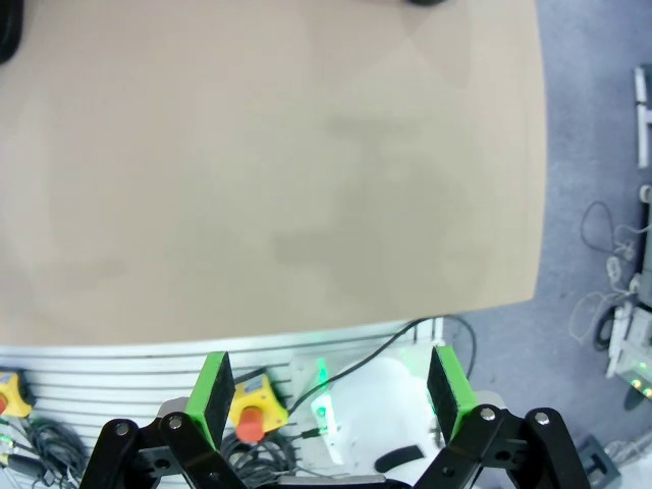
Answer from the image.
1. Let me know the depth of the point at (617, 120).
128.9 centimetres
2. Distance between the point at (617, 120) and the point at (106, 416) please
215.4 centimetres
3. Camera distance of the point at (89, 64)?
27.6 centimetres
4. Is it the case that the point at (106, 416) lies farther from the camera than the point at (354, 294)?
yes
